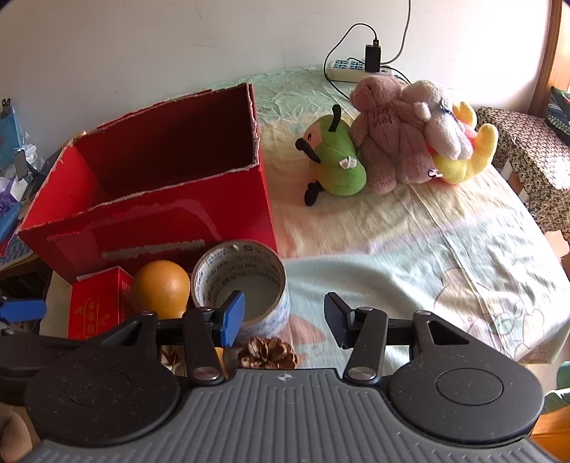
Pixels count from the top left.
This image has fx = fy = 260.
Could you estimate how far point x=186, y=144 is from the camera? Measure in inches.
14.1
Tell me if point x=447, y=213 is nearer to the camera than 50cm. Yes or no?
Yes
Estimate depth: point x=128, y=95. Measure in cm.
60.9
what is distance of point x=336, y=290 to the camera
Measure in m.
0.264
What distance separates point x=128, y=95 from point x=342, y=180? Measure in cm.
70.9
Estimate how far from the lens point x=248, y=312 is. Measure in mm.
256
